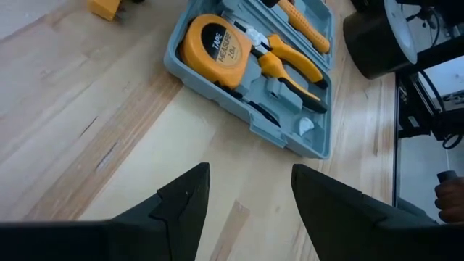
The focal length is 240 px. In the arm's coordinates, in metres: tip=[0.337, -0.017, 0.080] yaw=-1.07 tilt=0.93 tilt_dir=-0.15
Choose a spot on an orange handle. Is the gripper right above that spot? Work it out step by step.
Orange handle: pixel (299, 22)
Spot straight below the gripper: (176, 189)
Gap right in the image ≈ 0.134 m
Gap up in the image ≈ 0.214 m
Image right, in the arm's axes = (cos(yaw), sin(yaw)) = (cos(-1.07), sin(-1.07)) = (0.480, -0.877)
Image up, in the arm's axes = (-sin(yaw), cos(yaw)) = (0.877, 0.480)
Move = gap right × image right + gap up × image up = 0.134 × (0.480, -0.877) + 0.214 × (0.877, 0.480) = (0.252, -0.015) m
Goal = tip + move = (0.337, -0.017) + (0.252, -0.015) = (0.589, -0.032) m
Distance to move = √(0.252² + (-0.015)²) = 0.252 m
Lined up (within 0.02 m)? 0.252 ≥ 0.02, so no
